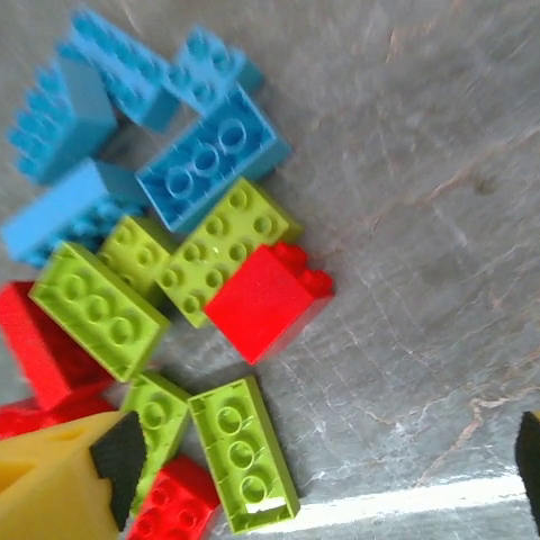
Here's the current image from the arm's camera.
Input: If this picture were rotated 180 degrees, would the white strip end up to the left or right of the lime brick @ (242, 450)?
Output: left
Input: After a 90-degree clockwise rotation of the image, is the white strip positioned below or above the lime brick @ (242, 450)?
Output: below
